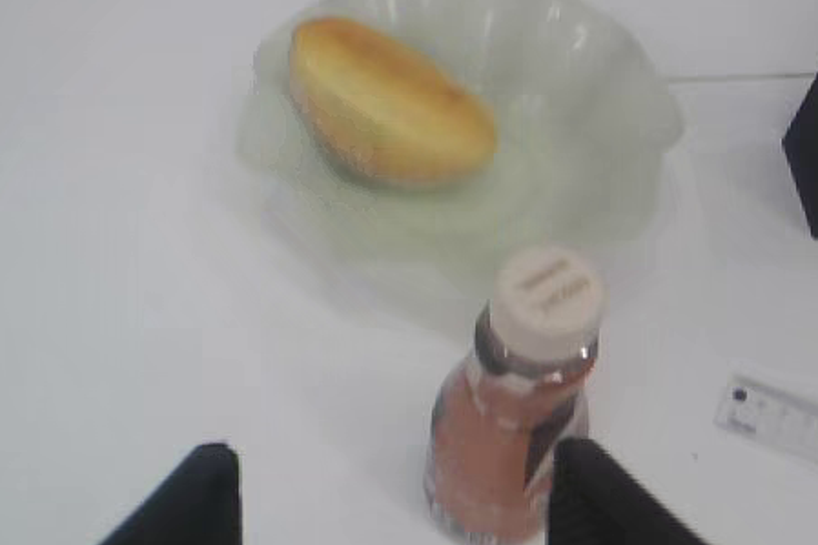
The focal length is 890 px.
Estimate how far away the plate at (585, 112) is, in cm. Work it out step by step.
True size ≈ 20.8 cm
Edge pixels: (279, 223), (631, 34)
Size in pixels = sqrt((631 - 279)^2 + (223 - 34)^2) = 400 px
Distance from the camera = focal length * true size / size in pixels = 890 * 20.8 / 400 = 46.3 cm
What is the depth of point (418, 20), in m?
0.497
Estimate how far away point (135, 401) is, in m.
0.414
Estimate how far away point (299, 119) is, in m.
0.454
